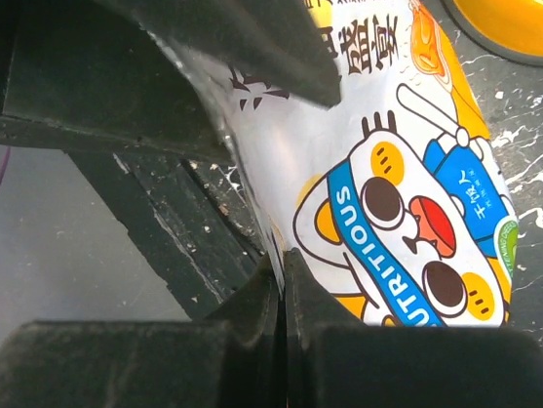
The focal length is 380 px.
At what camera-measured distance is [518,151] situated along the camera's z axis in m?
0.32

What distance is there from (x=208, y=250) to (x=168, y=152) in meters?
0.33

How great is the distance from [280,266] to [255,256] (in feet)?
1.05

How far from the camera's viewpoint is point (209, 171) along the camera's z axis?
0.44 m

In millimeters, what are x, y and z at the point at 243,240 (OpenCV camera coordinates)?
(-32, 41, 436)

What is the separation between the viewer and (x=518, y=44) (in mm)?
297

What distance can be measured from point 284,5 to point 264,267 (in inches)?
2.85

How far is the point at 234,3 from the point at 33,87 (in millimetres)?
72

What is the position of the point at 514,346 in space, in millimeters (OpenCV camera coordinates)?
(21, 12, 31)

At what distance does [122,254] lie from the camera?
19.31 inches

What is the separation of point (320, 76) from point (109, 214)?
1.458 feet

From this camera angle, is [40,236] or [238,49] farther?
[40,236]

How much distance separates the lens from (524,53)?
0.990ft

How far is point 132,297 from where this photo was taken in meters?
0.50

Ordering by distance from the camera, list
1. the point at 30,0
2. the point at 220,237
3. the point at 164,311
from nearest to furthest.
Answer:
1. the point at 30,0
2. the point at 220,237
3. the point at 164,311

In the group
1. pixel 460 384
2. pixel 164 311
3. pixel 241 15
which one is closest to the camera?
pixel 460 384

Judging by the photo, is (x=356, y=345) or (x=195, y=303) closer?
(x=356, y=345)

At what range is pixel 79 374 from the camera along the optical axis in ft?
0.10

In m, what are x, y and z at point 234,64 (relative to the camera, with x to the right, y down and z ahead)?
(-0.008, -0.031, 0.085)

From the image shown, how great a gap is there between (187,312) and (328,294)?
0.42m

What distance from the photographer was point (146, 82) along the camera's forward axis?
0.13 meters

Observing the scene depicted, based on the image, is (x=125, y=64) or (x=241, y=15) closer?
(x=241, y=15)

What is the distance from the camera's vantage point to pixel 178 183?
444 mm
